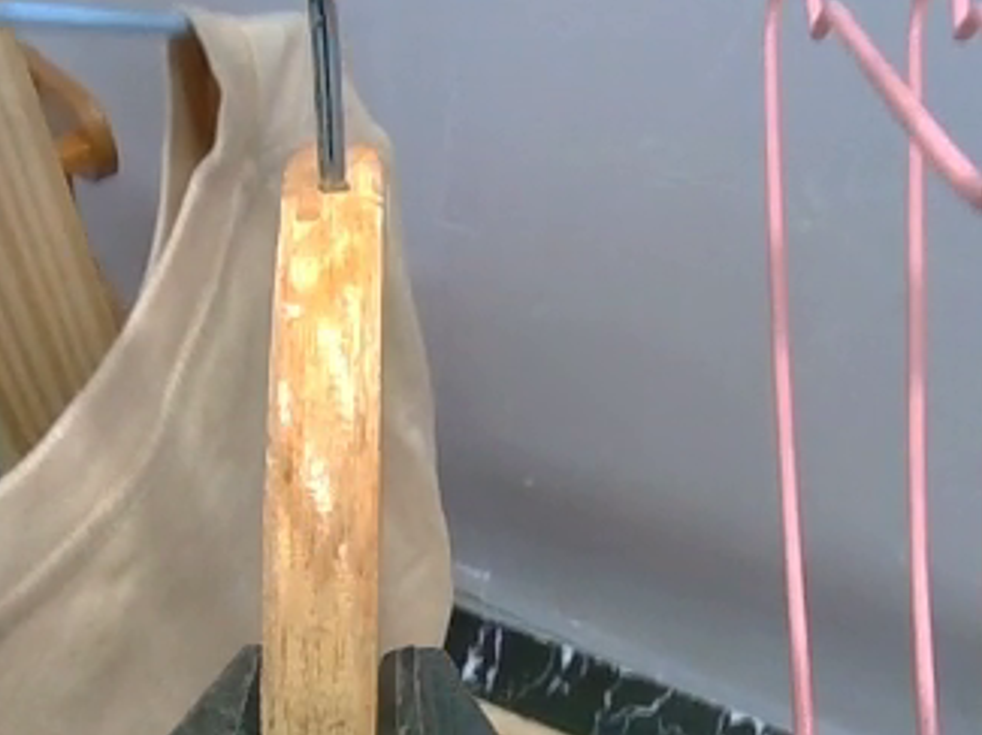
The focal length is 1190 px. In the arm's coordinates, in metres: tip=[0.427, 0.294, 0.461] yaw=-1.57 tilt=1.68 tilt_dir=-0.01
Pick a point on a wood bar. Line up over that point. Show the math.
Wood bar: at (318, 467)
Spot straight below the gripper: (339, 668)
Error right in the image ≈ 0.002 m
Error up in the image ≈ -0.013 m (measured in the arm's xy plane; from this camera angle, the point appears above the landing spot)
Image right, in the arm's axes = (cos(yaw), sin(yaw)) = (cos(-1.57), sin(-1.57)) = (0.001, -1.000)
Image up, in the arm's axes = (-sin(yaw), cos(yaw)) = (1.000, 0.001)
Move = error right × image right + error up × image up = 0.002 × (0.001, -1.000) + (-0.013) × (1.000, 0.001) = (-0.013, -0.002) m
Target = tip + move = (0.427, 0.294) + (-0.013, -0.002) = (0.414, 0.292) m
Length of the move = √((-0.013)² + (-0.002)²) = 0.013 m
Already lined up (within 0.02 m)? 0.013 < 0.02, so yes
